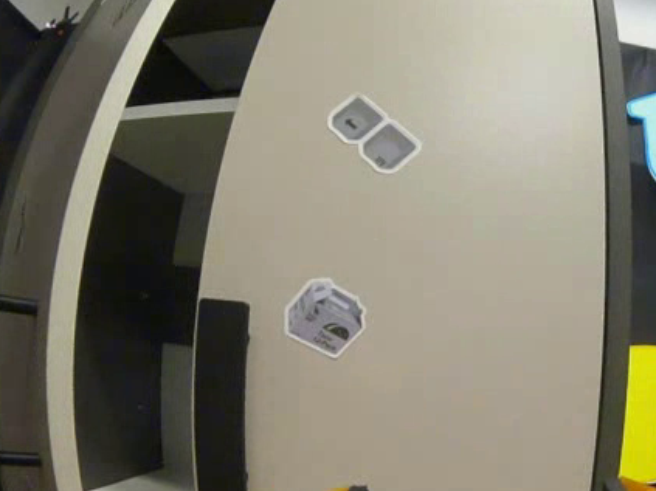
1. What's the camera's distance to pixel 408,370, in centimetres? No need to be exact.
26
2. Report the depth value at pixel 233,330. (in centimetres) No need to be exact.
24
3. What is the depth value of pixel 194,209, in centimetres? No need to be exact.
69
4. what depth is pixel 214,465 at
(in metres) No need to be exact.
0.23
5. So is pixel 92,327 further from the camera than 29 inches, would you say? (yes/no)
No.
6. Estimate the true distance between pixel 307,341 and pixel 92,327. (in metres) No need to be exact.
0.37
